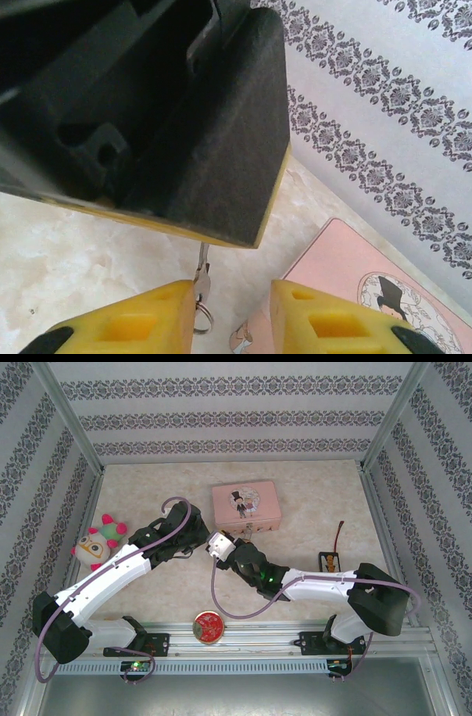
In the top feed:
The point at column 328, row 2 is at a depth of 554 mm.
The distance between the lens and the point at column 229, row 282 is 340 mm.
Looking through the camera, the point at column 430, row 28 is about 471 mm away.
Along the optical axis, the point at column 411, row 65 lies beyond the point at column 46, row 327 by 261 mm.
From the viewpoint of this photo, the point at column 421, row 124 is 503 mm away.
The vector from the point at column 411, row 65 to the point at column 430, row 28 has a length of 55 mm.
